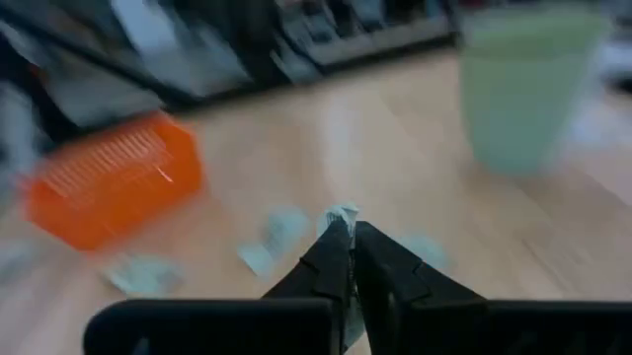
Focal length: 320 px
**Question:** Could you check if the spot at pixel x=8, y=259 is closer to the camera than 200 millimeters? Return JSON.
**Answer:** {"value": false}

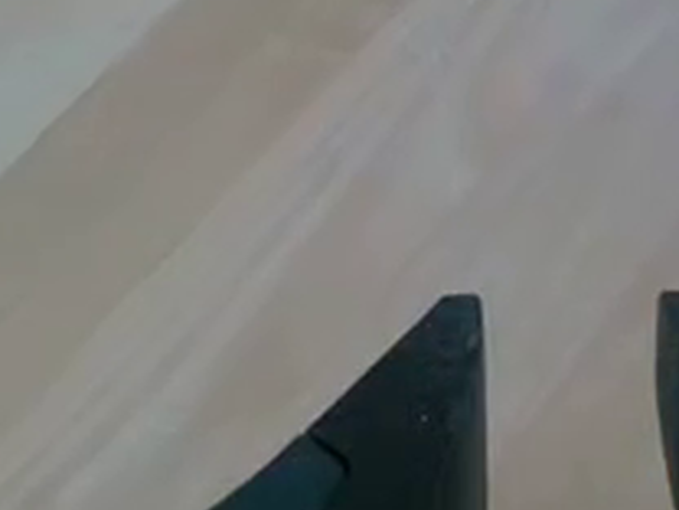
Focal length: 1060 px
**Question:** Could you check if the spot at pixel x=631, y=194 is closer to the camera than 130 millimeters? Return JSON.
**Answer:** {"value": false}

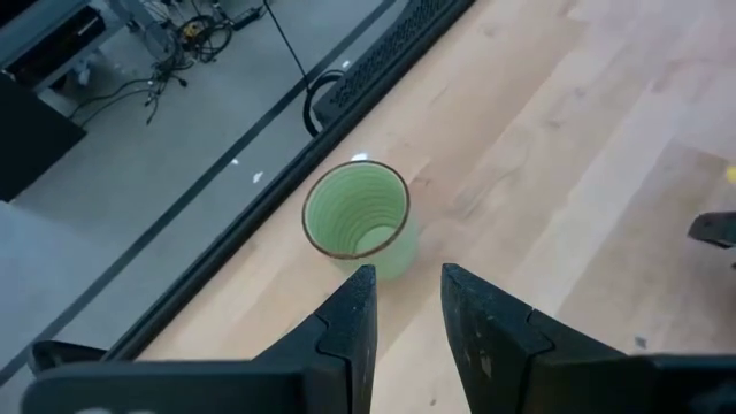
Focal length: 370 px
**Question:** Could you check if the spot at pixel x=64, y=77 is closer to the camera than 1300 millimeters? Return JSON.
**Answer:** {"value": false}

